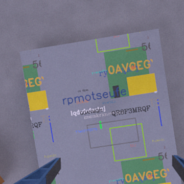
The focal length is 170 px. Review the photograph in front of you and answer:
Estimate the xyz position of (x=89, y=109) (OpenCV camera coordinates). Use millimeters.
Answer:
(-2, 17, 174)

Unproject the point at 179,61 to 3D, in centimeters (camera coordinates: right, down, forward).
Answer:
(9.7, -3.4, 18.2)

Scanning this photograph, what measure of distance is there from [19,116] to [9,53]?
0.236 ft

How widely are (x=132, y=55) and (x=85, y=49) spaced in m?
0.046

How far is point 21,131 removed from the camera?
21.4 centimetres

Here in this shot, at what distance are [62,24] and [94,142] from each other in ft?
0.439

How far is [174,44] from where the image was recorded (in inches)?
7.18

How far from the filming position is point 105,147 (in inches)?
6.80

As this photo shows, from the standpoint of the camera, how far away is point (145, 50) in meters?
0.163

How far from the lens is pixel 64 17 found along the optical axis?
0.664 ft

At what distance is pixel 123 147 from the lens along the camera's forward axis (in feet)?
0.557

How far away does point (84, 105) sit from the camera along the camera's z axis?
0.175 meters

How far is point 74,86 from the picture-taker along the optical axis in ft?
0.578

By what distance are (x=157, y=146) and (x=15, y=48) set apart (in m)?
0.188
